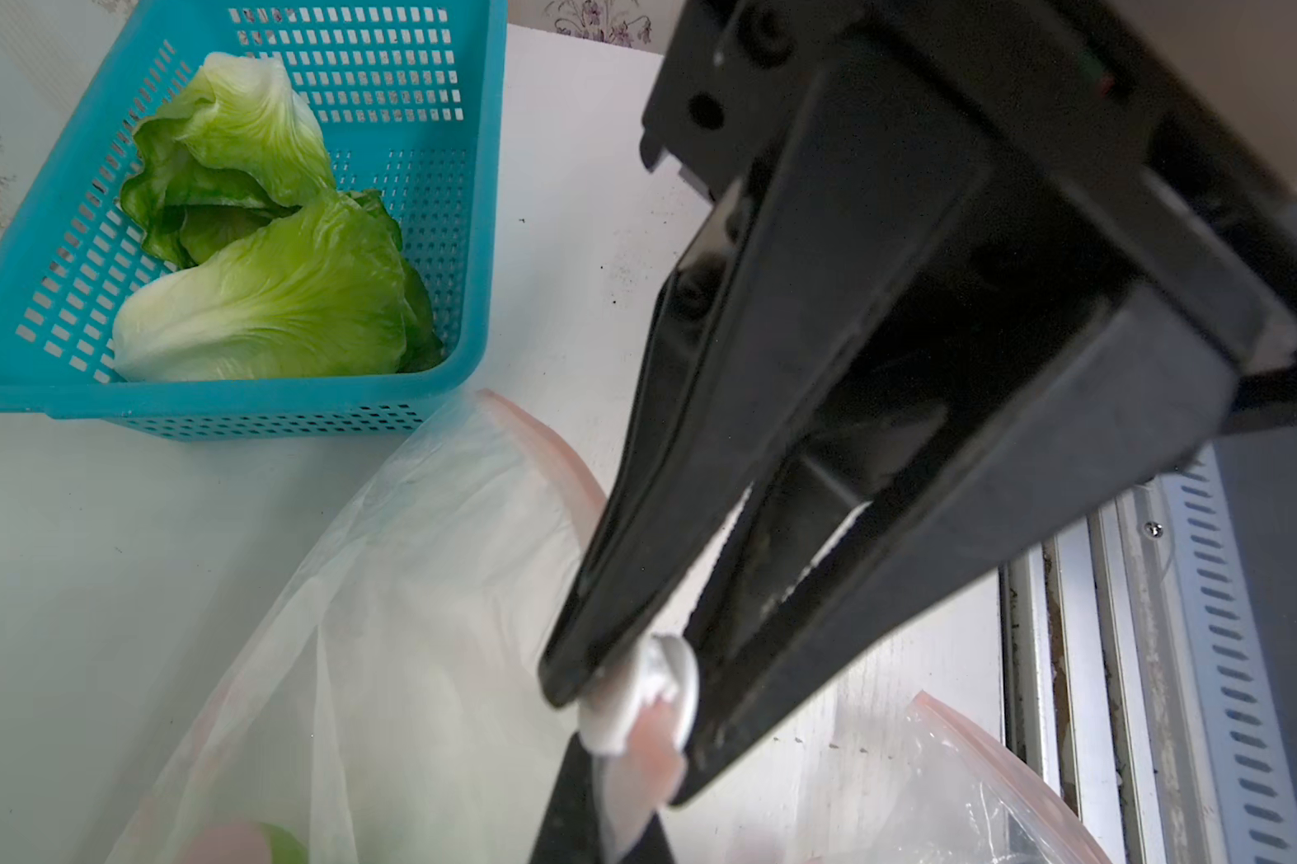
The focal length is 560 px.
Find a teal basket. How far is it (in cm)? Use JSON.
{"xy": [385, 44], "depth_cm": 44.5}
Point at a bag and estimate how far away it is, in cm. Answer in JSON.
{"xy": [984, 861], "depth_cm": 27.0}
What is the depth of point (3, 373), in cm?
28.0
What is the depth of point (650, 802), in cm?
7.3
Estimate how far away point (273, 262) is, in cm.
31.3
